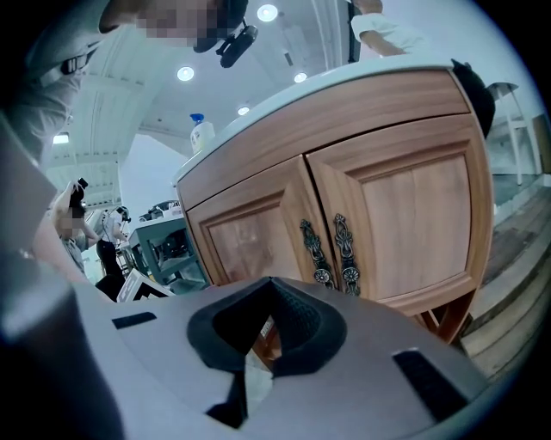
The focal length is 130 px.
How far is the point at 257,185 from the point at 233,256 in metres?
0.148

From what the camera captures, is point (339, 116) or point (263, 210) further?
point (263, 210)

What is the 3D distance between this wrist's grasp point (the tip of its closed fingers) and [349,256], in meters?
0.109

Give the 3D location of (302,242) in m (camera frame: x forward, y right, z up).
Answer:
(0.171, 0.039, -0.036)

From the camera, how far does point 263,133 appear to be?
162mm

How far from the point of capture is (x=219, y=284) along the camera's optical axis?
10.70 inches

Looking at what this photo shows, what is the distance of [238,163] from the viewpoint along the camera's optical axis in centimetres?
18.7

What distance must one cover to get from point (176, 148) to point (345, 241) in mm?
5750

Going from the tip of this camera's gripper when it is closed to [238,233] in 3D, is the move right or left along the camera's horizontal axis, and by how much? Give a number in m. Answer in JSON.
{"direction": "left", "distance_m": 0.054}

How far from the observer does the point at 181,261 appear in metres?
0.831

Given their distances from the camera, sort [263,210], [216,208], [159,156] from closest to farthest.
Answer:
[263,210] → [216,208] → [159,156]

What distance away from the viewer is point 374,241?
0.455 ft

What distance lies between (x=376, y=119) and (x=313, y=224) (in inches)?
5.92

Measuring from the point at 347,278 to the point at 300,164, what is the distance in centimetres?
15.1

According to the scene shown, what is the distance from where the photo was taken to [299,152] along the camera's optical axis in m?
0.150

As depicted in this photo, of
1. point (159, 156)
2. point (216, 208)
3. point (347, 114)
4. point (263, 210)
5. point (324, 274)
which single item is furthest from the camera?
point (159, 156)

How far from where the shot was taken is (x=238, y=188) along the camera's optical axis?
196 mm

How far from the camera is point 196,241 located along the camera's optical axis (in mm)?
274

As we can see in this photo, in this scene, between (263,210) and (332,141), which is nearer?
(332,141)

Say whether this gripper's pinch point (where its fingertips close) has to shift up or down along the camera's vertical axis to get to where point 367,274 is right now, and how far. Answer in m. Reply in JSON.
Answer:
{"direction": "down", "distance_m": 0.026}

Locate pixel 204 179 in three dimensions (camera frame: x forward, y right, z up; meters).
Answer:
(0.222, -0.129, 0.070)

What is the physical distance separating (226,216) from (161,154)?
13.943 ft

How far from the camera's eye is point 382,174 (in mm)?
119

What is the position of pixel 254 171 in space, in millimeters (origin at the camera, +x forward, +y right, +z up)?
(179, -27, 64)

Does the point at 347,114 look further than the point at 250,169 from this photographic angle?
No

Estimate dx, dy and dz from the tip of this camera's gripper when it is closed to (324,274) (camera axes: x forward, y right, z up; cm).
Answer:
(5.6, 7.6, -2.6)

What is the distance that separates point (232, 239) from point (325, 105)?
0.824 feet
